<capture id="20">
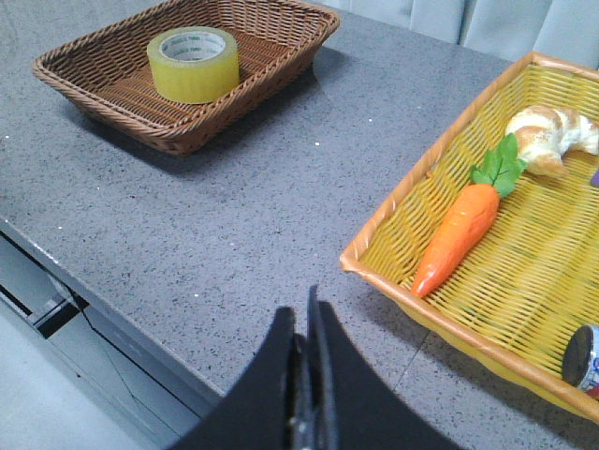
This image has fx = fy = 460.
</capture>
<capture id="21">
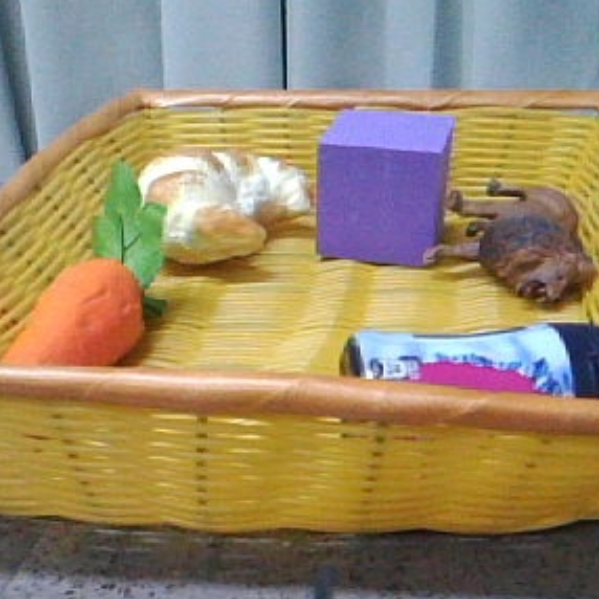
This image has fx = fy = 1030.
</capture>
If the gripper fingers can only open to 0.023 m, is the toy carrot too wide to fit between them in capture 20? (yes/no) yes
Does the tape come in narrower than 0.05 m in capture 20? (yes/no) no
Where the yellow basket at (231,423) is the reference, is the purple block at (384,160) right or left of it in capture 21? right
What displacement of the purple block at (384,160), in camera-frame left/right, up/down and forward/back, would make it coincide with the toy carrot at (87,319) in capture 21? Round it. left: 0.12 m, down: 0.08 m, back: 0.10 m
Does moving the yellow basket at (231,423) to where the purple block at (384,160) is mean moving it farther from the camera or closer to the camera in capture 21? farther
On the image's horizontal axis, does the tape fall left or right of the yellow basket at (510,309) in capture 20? left
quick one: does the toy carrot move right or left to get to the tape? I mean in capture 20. left
